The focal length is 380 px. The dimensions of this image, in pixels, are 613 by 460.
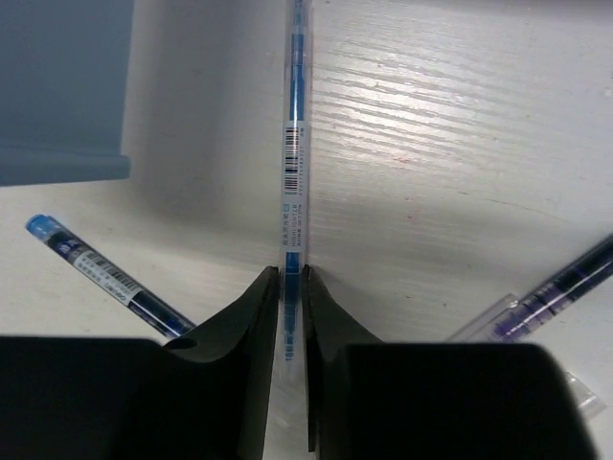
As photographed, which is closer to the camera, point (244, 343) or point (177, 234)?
point (244, 343)

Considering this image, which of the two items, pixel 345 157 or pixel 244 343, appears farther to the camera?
pixel 345 157

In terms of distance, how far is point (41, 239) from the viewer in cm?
16.3

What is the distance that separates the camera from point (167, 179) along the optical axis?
6.13 inches

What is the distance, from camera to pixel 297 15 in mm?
138

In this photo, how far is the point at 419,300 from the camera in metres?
0.146

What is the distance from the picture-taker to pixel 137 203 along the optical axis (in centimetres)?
16.0

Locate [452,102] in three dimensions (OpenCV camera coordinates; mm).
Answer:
(52, -48, 134)

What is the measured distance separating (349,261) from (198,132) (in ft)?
0.260

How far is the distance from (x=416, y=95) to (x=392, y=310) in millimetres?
82

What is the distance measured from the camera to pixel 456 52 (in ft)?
0.430

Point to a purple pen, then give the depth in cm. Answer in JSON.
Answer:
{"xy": [560, 286], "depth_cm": 13.2}

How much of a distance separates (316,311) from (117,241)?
11.0 centimetres

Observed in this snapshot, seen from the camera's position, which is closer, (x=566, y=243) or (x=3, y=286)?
(x=566, y=243)

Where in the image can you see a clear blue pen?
[295, 163]

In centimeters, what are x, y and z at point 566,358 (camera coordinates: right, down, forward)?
(9.8, 4.6, 14.0)

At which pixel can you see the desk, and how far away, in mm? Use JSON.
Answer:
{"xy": [460, 133], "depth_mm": 135}

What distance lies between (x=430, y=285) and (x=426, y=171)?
4.3 cm

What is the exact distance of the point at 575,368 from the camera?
0.140 m

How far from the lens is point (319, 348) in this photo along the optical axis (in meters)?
0.073
